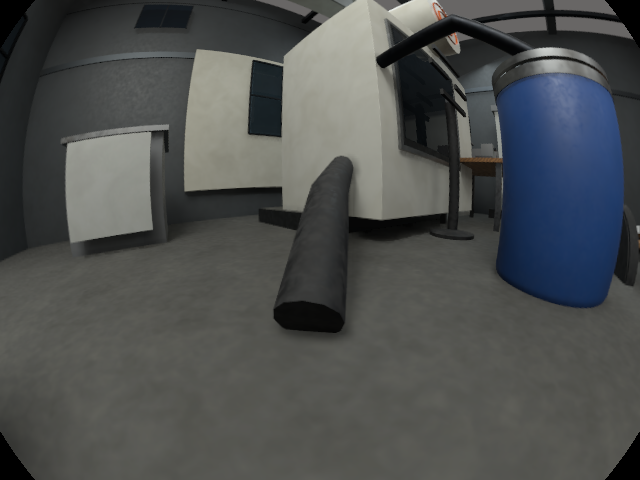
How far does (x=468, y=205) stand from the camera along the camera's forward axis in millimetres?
2695

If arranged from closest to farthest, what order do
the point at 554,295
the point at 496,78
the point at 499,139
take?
1. the point at 554,295
2. the point at 496,78
3. the point at 499,139

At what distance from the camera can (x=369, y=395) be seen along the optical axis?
0.34 metres

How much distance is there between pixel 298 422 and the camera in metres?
0.28

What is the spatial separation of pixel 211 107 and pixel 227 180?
1.31m

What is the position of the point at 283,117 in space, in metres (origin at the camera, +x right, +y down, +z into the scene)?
(-0.408, -1.371, 2.237)

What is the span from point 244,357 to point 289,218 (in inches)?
73.21

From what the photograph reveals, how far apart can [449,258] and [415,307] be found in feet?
2.22

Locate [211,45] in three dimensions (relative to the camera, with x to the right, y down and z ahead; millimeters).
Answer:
(-1989, -3566, 2672)

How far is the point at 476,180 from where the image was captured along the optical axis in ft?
14.87

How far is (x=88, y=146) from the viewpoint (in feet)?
3.17

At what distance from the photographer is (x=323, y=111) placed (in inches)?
67.34

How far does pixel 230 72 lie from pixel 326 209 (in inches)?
155.36

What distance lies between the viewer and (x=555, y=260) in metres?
0.49

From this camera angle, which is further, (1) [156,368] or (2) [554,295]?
(2) [554,295]

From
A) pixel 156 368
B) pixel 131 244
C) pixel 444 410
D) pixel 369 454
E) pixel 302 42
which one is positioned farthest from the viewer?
pixel 302 42

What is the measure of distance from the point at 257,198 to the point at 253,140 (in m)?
1.05

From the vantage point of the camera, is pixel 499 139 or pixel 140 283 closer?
pixel 140 283

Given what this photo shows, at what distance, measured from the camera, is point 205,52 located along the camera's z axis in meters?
2.58

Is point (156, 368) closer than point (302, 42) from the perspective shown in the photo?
Yes

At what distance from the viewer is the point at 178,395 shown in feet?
0.98

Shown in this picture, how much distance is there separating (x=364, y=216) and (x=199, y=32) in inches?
178.95

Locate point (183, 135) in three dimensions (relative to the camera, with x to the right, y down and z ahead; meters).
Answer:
(-2.199, -1.684, 2.884)
